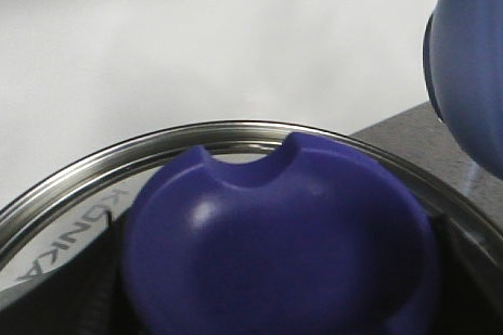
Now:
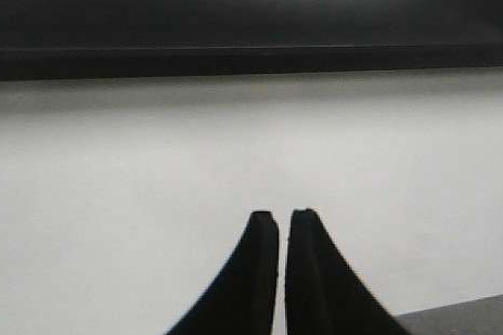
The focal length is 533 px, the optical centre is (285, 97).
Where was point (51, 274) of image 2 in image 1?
out of view
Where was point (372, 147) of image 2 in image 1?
[188, 12]
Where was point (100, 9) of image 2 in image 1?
out of view
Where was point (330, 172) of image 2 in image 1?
[140, 48]
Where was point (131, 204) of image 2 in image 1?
out of view
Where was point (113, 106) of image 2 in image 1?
out of view
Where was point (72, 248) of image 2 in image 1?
out of view
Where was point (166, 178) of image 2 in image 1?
out of view
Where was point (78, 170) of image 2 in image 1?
out of view
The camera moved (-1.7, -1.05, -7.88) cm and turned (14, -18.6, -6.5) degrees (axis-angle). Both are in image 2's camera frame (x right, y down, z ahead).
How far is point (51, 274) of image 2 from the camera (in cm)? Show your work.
Match in image 1: out of view, so can't triangulate
Depth by eye: about 43.7 cm
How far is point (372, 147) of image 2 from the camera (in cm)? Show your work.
Match in image 1: (188, 12)
Lens distortion: small
Corrected for the turn = (188, 12) rotated by (-14, 18.6, 6.5) degrees = (366, 144)
Parallax in x = 366 - 372 = -6 px, too small to triangulate
Depth by eye: about 50.9 cm
